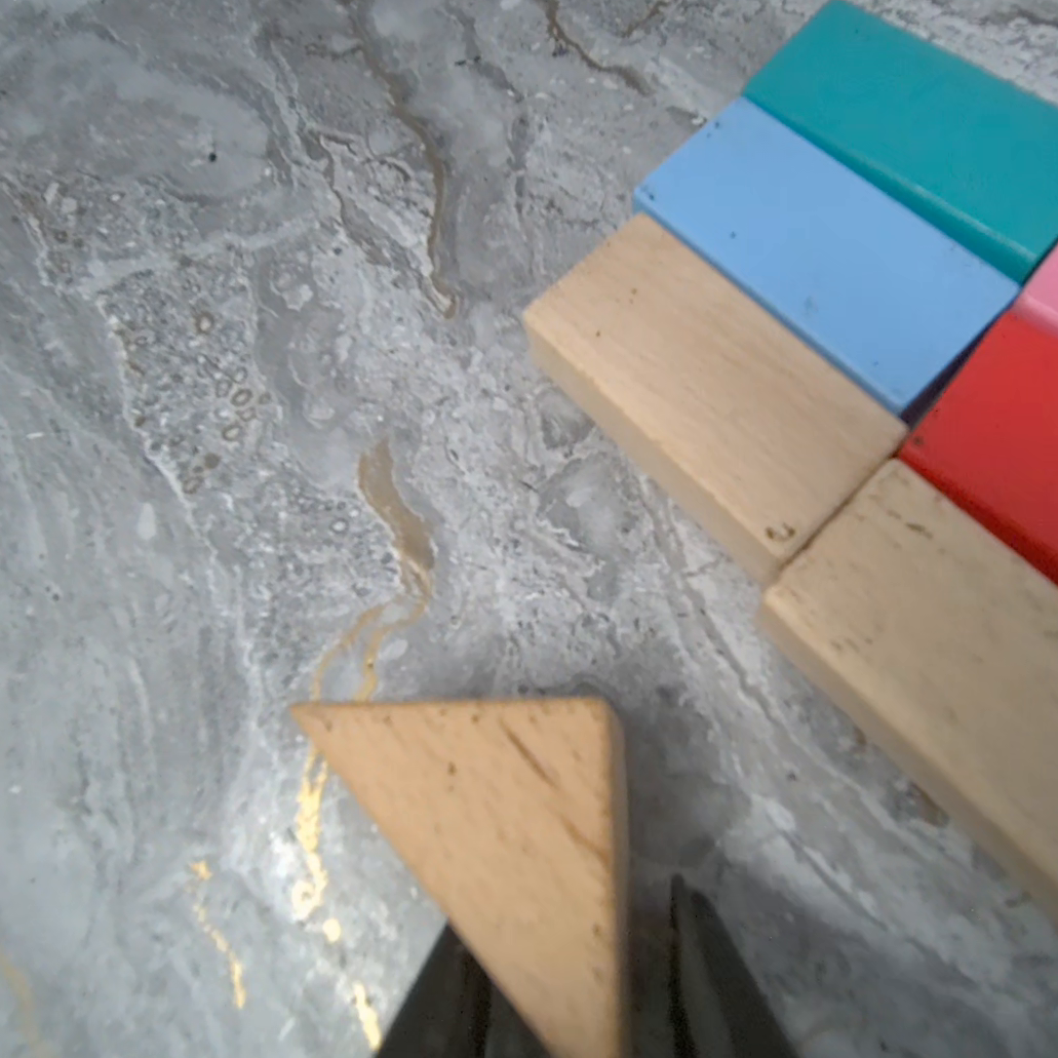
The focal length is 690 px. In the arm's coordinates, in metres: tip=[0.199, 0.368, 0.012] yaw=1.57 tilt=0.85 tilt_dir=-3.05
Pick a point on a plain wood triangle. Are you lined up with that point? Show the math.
Plain wood triangle: pixel (506, 850)
Spot straight below the gripper: (590, 938)
Error right in the image ~ -0.008 m
Error up in the image ~ 0.011 m
Image right, in the arm's axes = (cos(yaw), sin(yaw)) = (cos(1.57), sin(1.57)) = (0.001, 1.000)
Image up, in the arm's axes = (-sin(yaw), cos(yaw)) = (-1.000, 0.001)
Move = error right * image right + error up * image up = -0.008 * (0.001, 1.000) + 0.011 * (-1.000, 0.001) = (-0.011, -0.008) m
Goal = tip + move = (0.199, 0.368) + (-0.011, -0.008) = (0.188, 0.360) m
Distance to move = sqrt((-0.011)**2 + (-0.008)**2) = 0.014 m
Lined up (within 0.02 m)? 0.014 < 0.02, so yes
